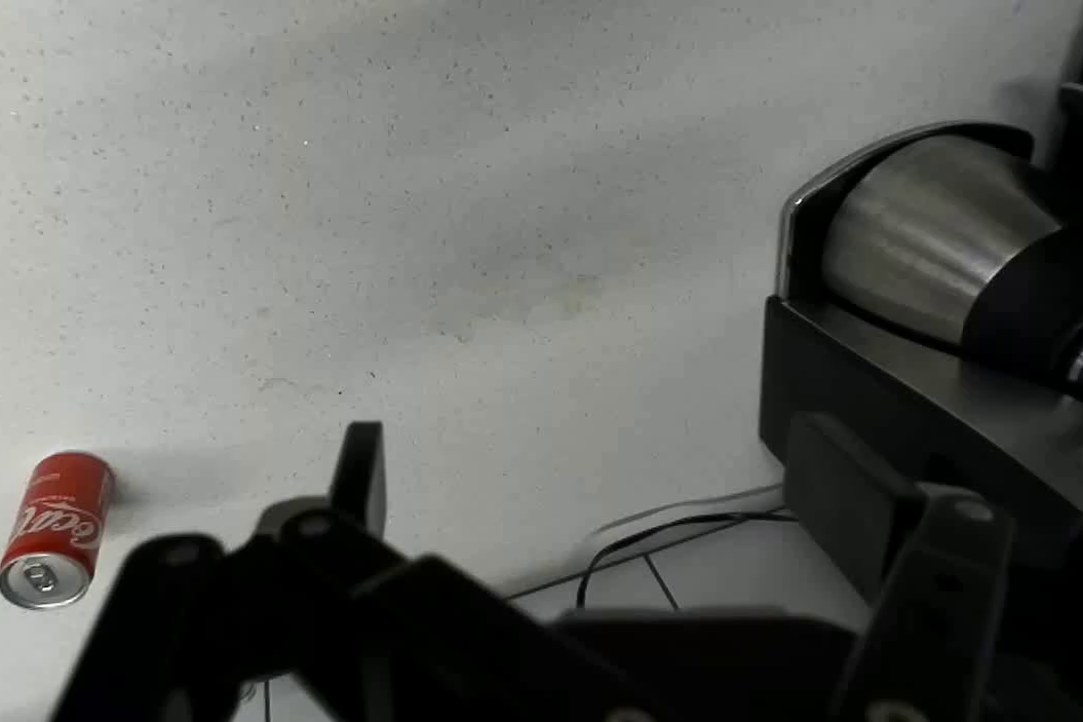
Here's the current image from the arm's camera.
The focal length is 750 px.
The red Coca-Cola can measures 5.8 centimetres across.
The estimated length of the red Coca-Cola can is 11.3 centimetres.
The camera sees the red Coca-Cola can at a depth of 48.4 centimetres.
